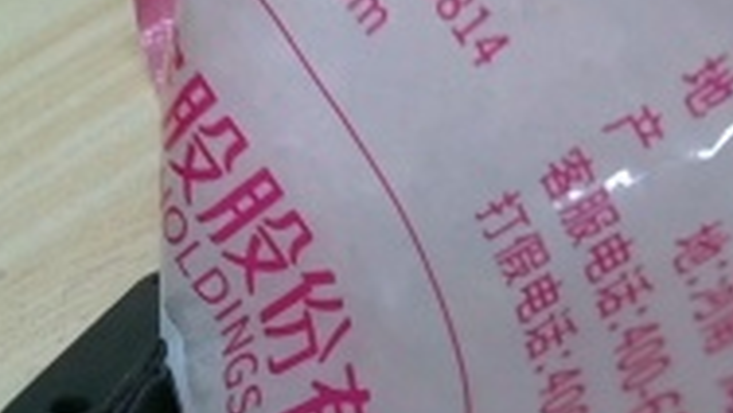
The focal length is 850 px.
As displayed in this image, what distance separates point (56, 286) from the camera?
0.12m

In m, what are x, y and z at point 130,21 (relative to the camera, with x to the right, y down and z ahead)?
(-0.038, -0.030, 0.152)

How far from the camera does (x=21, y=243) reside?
128mm

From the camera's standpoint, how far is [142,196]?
0.13m

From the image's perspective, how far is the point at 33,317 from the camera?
121 mm

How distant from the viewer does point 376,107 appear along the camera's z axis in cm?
7.7

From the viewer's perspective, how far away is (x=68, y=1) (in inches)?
6.15

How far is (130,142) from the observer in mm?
136

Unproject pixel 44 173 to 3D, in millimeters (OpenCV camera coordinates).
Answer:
(-47, -4, 135)

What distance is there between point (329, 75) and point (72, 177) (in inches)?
2.72

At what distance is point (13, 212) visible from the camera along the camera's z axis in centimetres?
13.2

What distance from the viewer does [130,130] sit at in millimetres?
138

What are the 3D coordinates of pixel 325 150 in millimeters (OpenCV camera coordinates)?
(-3, -5, 77)
